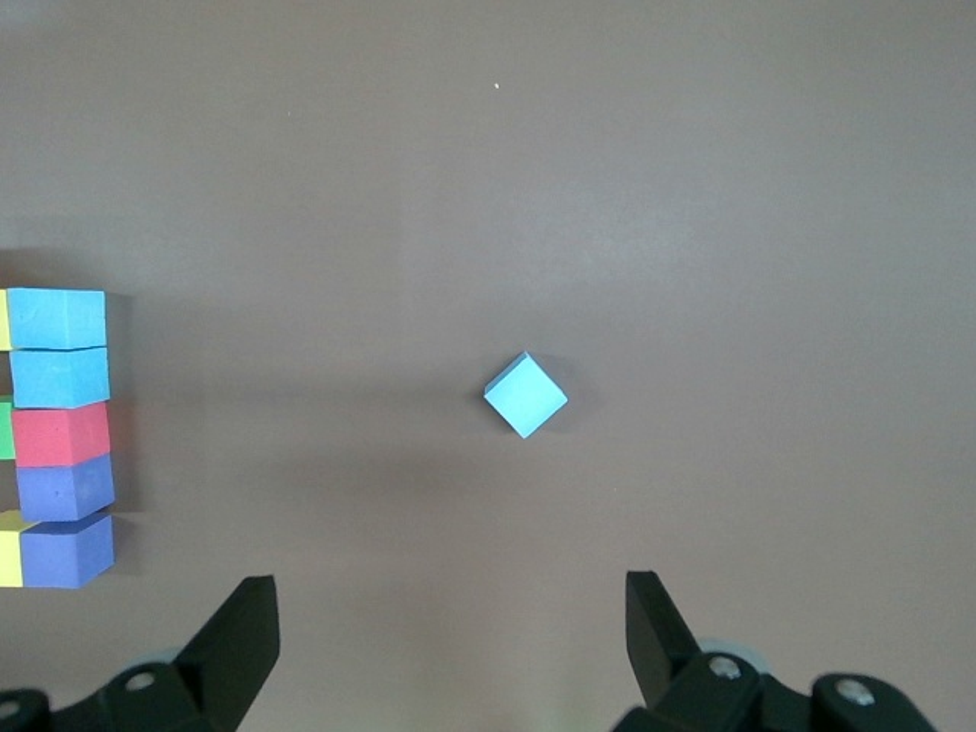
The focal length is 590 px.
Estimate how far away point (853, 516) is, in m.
0.655
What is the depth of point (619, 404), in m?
0.646
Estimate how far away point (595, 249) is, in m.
0.625
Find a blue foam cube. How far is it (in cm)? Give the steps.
Pixel: (523, 395)
Edge pixels: (503, 372), (546, 419)
Span in the image = √((546 − 503)² + (419 − 372)²) = 64 px
True span ≈ 6.4 cm
Depth = focal length × true span ÷ span in the image = 590 × 6.4 ÷ 64 = 59.0 cm
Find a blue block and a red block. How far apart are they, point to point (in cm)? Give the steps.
Blue block: pixel (52, 380), depth ≈ 59.8 cm
Red block: pixel (52, 438), depth ≈ 60.6 cm
Gap across the image ≈ 6.1 cm
Depth gap = 60.6 − 59.8 = 0.8 cm
Total distance = √(gap across the image² + depth gap²) = √(6.1² + 0.8²) = 6.2 cm
